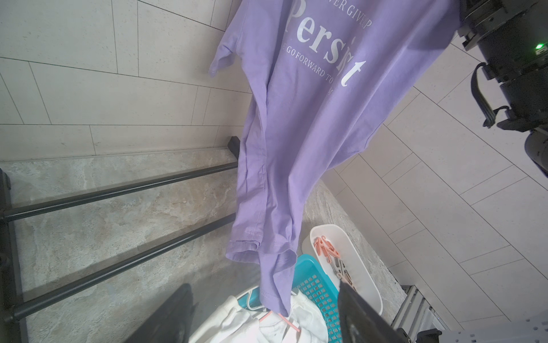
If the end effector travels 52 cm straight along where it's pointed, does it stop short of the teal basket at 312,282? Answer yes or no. No.
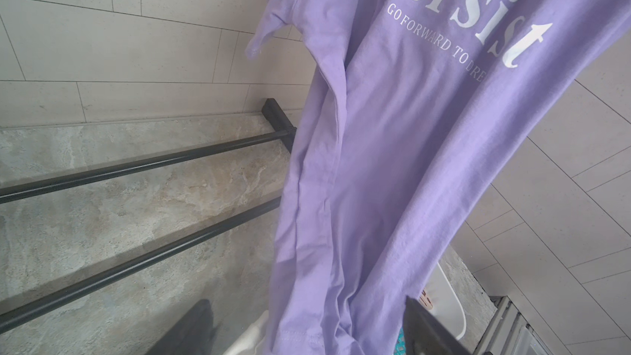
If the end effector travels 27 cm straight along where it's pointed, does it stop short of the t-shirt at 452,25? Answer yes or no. No.
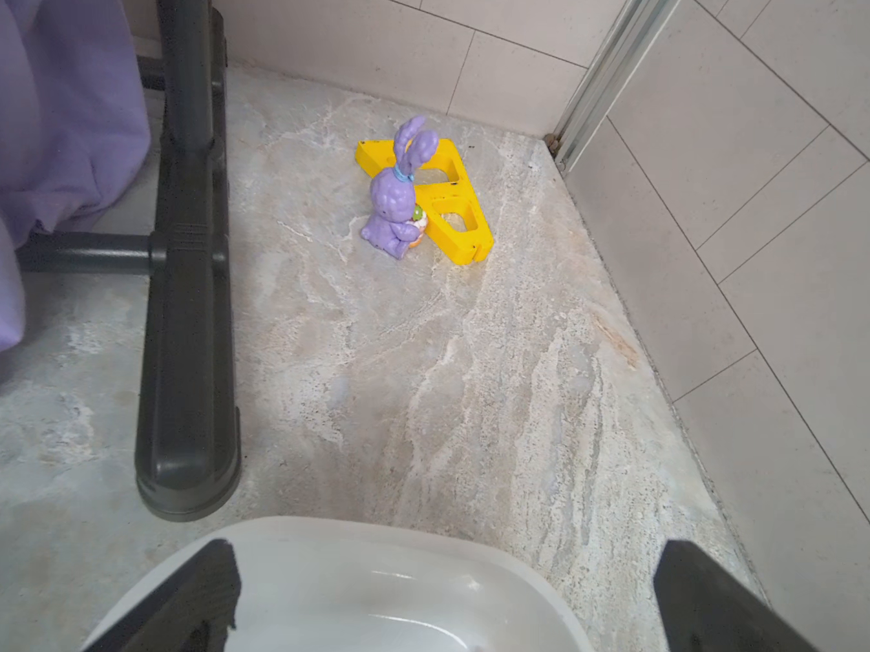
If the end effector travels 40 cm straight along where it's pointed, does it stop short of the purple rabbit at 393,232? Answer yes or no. No.
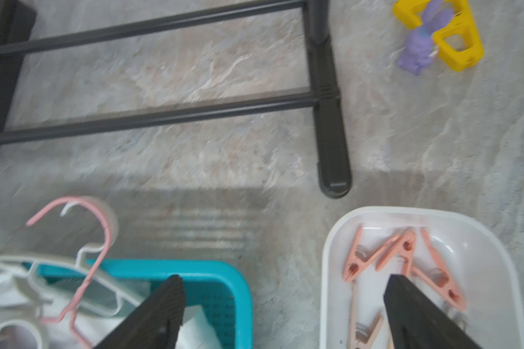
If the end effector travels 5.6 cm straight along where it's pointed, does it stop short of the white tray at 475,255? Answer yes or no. Yes.
